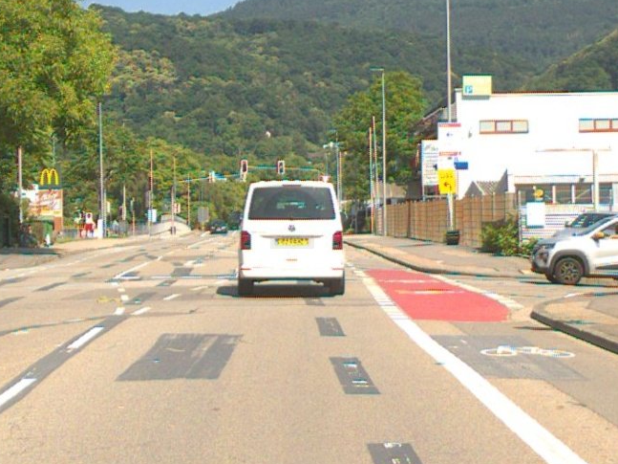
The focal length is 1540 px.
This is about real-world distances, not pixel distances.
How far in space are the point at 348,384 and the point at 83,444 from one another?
378 centimetres

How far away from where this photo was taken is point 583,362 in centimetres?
1618

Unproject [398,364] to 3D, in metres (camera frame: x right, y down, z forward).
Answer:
(0.91, 1.28, 15.65)

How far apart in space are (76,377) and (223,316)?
28.2 feet

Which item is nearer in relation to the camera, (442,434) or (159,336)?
(442,434)

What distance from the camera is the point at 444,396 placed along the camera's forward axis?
13.0m

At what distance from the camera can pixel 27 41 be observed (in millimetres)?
54467

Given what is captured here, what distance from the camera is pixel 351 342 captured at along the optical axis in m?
18.6

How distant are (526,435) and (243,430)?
1.98 meters

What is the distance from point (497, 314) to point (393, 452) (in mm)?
14005

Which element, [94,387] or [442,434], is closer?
[442,434]

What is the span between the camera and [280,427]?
11183 millimetres

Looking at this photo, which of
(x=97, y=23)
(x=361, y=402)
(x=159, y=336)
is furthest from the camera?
(x=97, y=23)

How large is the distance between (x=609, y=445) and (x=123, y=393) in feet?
15.0

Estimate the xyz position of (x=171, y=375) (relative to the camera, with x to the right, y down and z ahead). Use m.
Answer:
(-1.28, 1.28, 14.44)

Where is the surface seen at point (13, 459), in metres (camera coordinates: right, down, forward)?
(-1.86, 1.37, 9.75)

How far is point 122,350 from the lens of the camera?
1730 centimetres

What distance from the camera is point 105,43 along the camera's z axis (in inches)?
2405

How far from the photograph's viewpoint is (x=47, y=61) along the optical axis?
54447mm

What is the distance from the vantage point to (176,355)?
657 inches

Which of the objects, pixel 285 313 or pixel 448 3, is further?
pixel 448 3

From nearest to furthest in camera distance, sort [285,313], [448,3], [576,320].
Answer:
1. [576,320]
2. [285,313]
3. [448,3]

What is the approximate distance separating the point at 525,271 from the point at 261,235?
40.9ft
